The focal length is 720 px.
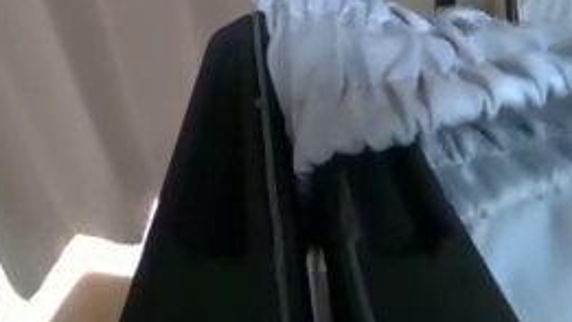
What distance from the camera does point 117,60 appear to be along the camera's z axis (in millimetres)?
934

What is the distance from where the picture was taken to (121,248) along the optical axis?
118.9 cm

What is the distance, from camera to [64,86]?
91.6 cm

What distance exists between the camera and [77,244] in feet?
3.723

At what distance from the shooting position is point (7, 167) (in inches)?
37.93

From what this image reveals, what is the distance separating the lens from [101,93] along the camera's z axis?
3.126ft

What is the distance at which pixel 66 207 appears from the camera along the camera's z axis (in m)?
1.067

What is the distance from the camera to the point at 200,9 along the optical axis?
0.939 metres
